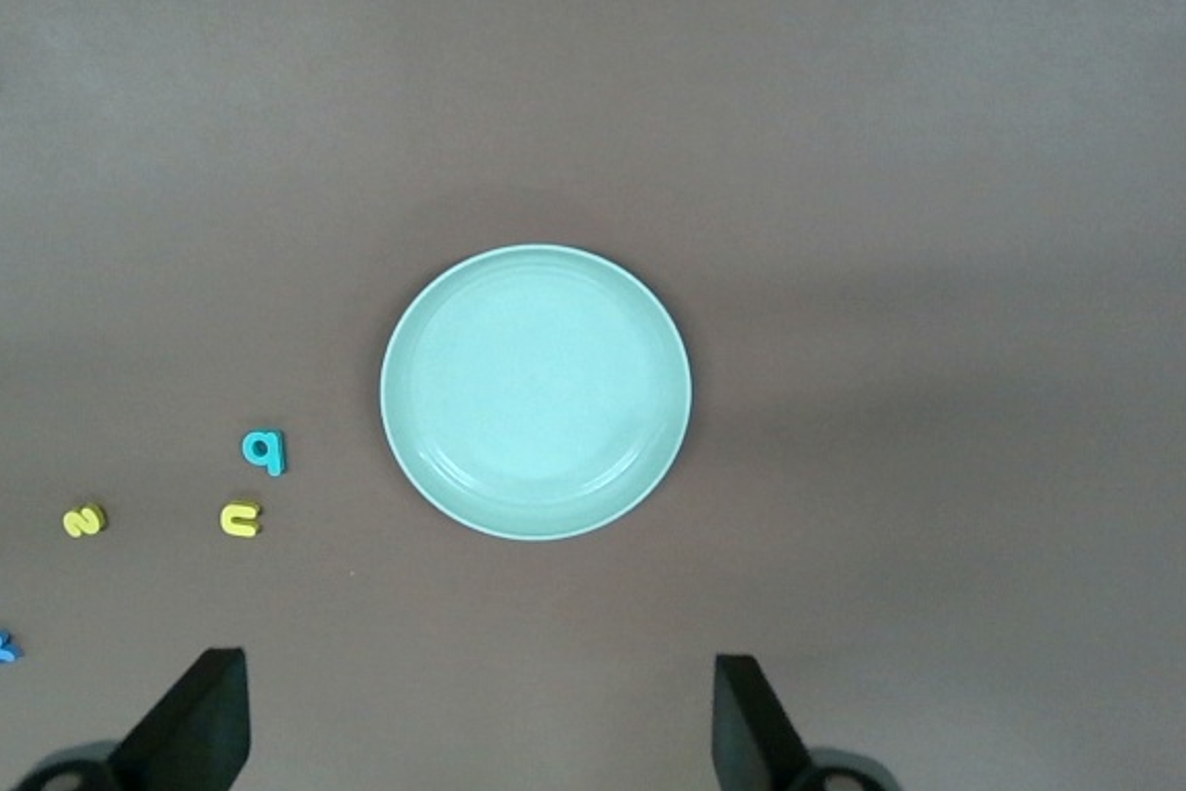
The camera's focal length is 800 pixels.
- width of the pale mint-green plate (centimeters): 19.7
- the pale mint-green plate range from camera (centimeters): 52.6
